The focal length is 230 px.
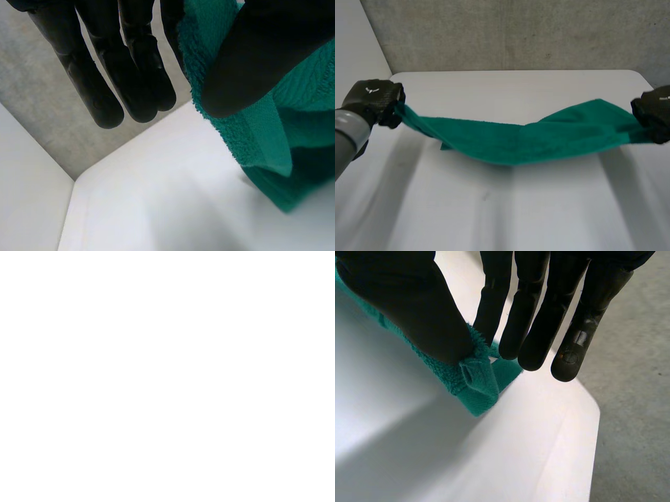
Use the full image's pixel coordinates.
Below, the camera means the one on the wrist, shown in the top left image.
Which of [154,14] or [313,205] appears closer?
[313,205]

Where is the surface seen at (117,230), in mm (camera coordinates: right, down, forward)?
(-90, 188, 408)

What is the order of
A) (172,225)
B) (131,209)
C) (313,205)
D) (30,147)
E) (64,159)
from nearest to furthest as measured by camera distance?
(313,205)
(172,225)
(131,209)
(30,147)
(64,159)

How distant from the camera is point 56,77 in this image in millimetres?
629

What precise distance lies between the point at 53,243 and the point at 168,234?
0.881 feet

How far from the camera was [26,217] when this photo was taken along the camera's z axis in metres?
0.444

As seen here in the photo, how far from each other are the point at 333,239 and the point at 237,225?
0.335 ft

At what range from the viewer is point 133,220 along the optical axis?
16.00 inches

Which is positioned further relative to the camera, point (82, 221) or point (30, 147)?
point (30, 147)

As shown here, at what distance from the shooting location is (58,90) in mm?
640

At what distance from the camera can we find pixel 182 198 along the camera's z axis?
38.7 cm

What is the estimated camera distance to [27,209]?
1.508 ft

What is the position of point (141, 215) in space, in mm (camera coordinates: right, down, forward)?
(-47, 161, 407)

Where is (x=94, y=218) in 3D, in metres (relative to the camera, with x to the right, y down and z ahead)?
(-0.152, 0.195, 0.475)

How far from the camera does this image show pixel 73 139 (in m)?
0.688

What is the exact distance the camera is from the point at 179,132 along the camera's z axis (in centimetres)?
59.7

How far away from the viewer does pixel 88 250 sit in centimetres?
40.7

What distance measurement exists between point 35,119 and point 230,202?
1.905 feet

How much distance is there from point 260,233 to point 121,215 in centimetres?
26.1

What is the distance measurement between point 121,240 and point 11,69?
522 millimetres

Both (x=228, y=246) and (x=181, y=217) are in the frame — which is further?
(x=181, y=217)

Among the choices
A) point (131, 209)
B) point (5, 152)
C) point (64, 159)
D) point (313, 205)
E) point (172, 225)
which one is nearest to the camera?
point (313, 205)

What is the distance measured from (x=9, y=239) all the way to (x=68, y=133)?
1.128 feet
